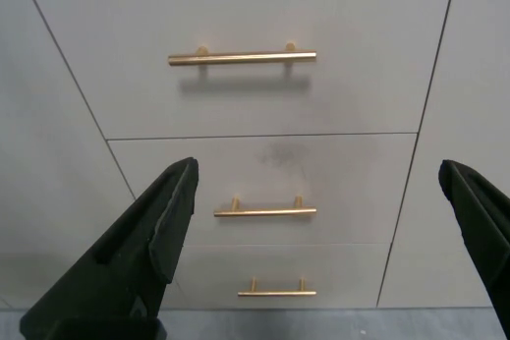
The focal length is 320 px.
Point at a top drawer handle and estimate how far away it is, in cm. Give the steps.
Position in the image: (291, 55)
Edges: (169, 56), (315, 52)
Size in pixels = √((315 - 169)² + (56 - 52)²) = 146 px
True size ≈ 15.3 cm
Distance from the camera = focal length · true size / size in pixels = 320 · 15.3 / 146 = 33.5 cm
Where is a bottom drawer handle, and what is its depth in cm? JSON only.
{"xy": [284, 293], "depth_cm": 65.8}
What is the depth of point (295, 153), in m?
0.450
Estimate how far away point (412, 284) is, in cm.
69.6
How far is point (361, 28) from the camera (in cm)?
33.4
